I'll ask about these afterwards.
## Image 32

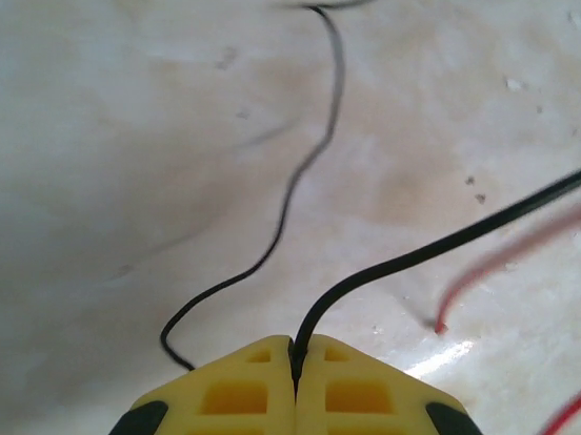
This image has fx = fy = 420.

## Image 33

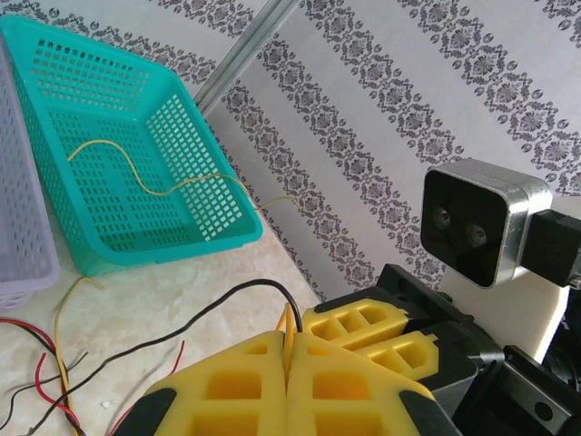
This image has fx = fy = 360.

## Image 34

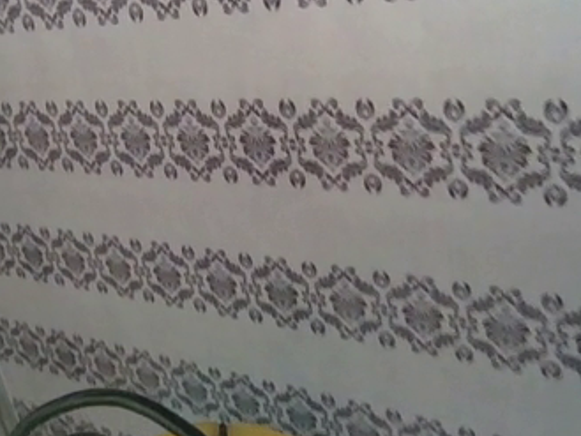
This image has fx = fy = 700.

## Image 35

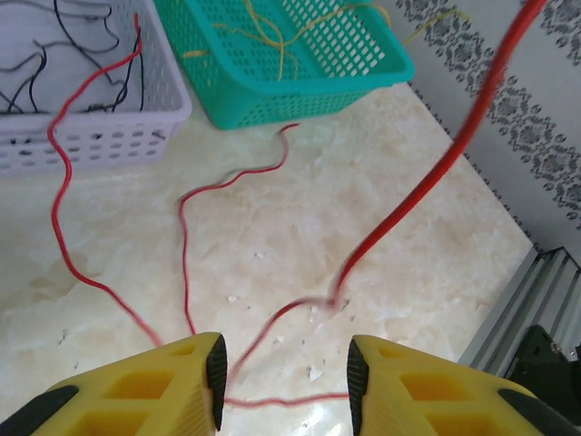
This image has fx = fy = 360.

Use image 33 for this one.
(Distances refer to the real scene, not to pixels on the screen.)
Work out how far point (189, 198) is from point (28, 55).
28.0 cm
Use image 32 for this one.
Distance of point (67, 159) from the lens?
13.8 cm
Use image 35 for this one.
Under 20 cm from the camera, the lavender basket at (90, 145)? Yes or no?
no
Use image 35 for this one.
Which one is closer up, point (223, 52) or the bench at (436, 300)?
point (223, 52)
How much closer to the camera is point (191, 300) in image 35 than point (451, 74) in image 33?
31.1 cm
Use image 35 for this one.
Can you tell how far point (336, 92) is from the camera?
34.1 cm
